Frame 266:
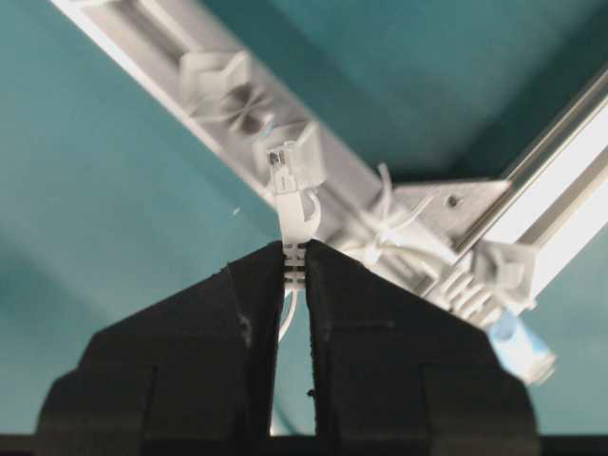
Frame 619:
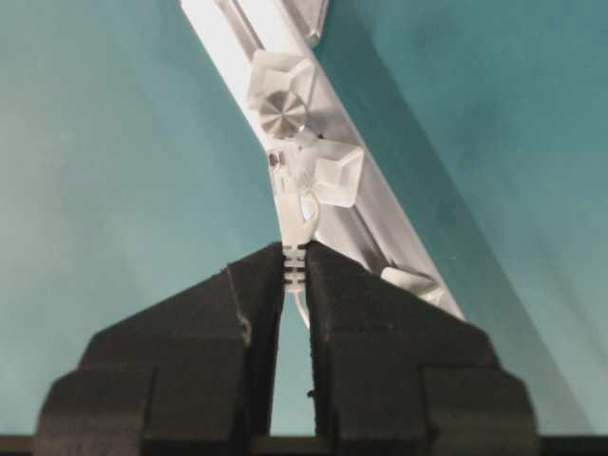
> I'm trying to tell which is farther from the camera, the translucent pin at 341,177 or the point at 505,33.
the point at 505,33
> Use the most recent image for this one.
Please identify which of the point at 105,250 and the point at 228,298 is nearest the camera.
the point at 228,298
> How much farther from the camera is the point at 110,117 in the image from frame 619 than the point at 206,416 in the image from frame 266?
165 millimetres
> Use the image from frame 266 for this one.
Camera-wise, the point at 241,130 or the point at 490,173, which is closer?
the point at 241,130
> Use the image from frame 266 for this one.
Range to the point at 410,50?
232 millimetres
